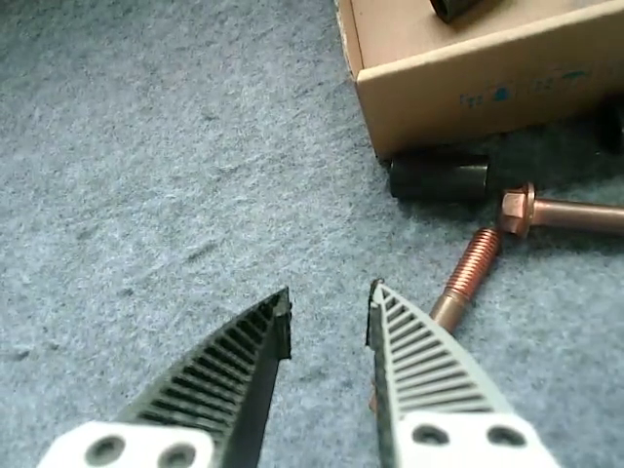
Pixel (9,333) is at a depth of 21.0 centimetres.
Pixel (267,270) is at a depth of 18.2 centimetres.
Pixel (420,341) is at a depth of 10.0 centimetres.
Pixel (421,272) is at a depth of 16.3 centimetres.
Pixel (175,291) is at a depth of 19.2 centimetres.
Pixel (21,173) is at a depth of 24.8 centimetres.
